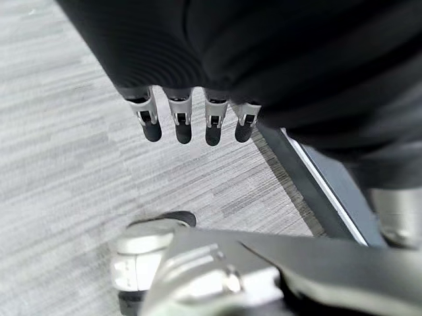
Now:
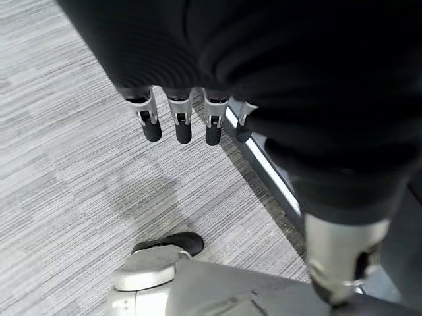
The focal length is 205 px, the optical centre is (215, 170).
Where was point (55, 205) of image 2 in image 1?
[100, 160]
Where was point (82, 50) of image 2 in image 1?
hidden
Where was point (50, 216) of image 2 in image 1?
[94, 168]
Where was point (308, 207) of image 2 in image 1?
on the gripper
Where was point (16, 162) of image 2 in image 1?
[73, 120]
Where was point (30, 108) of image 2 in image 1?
[93, 80]
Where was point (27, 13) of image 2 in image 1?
hidden
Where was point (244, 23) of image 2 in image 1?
on the gripper
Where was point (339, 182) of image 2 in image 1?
on the gripper
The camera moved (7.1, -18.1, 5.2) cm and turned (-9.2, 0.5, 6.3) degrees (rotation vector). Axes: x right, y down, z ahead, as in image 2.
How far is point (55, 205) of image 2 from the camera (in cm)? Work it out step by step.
Match in image 1: (100, 160)
Lens distortion: small
Corrected for the turn = (100, 160) rotated by (9.2, -0.5, -6.3) degrees = (94, 140)
Disparity in y = 140 - 205 = -65 px
Pixels from centre = 140 - 170 = -30 px
Depth = (focal length * move down - pixels from centre * move ahead) / disparity = (205 * (-18.1) - (-30) * 5.2) / (-65) = (-3710.5 - (-156)) / (-65) = -3554.5 / (-65) = 54.7 cm
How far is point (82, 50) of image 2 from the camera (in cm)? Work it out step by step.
Match in image 1: hidden, so can't triangulate
Depth ~ 62.1 cm
